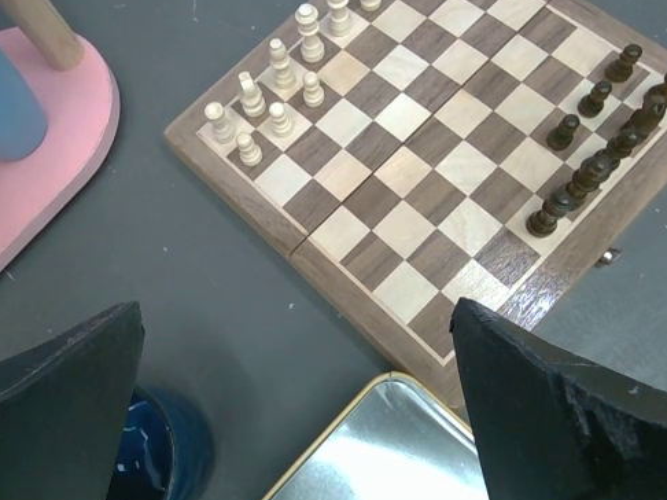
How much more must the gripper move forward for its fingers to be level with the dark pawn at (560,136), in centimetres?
20
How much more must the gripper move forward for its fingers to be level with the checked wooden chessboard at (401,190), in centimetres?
18
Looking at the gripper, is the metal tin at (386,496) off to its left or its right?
right
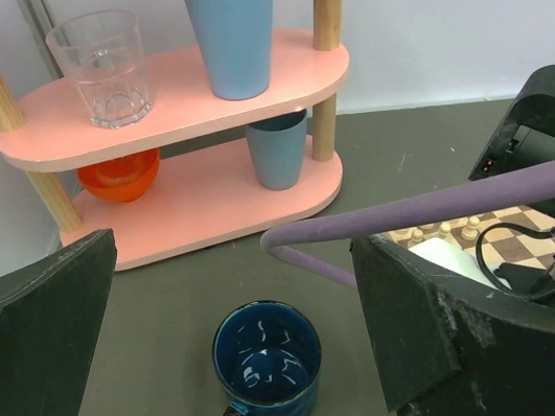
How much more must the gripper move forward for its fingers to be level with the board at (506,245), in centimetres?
15
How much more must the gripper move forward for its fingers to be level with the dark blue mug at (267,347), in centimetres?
5
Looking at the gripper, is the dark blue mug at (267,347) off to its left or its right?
right
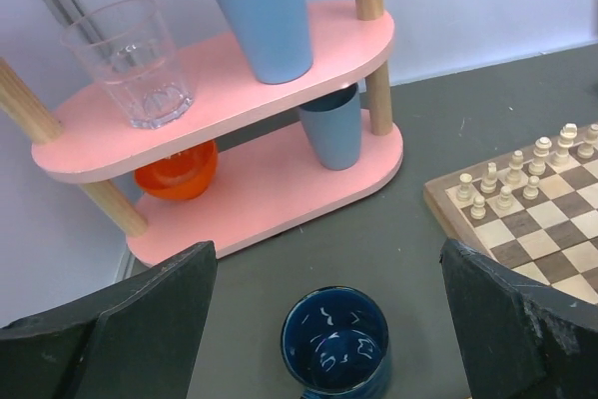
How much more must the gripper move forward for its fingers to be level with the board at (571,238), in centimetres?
14
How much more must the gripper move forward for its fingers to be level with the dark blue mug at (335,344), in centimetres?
6
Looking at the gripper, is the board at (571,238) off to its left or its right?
right
